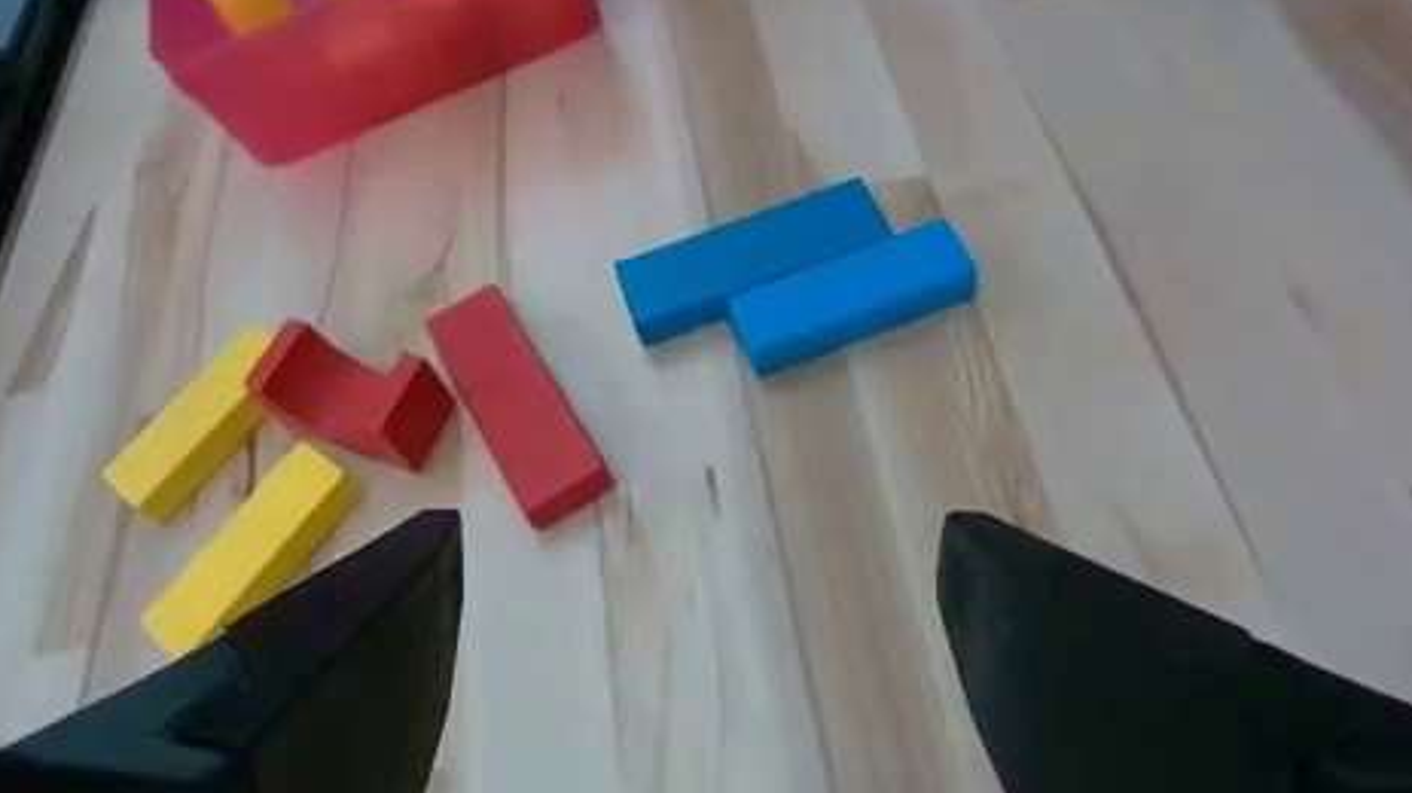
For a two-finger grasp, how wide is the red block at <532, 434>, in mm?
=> 29mm wide.
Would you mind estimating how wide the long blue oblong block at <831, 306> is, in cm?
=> Maybe 2.9cm.
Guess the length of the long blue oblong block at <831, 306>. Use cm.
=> Looks like 7.7cm.
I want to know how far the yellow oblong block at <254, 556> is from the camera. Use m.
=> About 0.313m.
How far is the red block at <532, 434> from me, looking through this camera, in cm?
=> 31.5cm from the camera.
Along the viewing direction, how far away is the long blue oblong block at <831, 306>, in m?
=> 0.314m or so.
